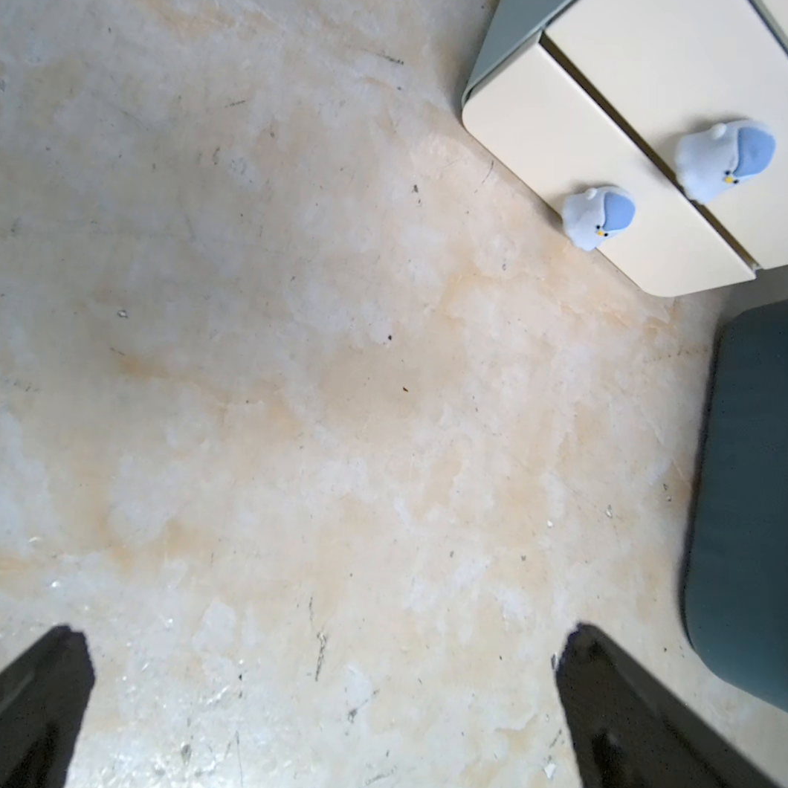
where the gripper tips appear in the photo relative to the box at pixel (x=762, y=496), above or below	Below
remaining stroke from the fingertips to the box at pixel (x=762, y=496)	0.142 m
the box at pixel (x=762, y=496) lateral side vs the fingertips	Right
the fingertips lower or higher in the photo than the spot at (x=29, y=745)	Higher
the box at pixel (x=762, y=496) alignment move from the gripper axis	0.225 m right / 0.087 m down
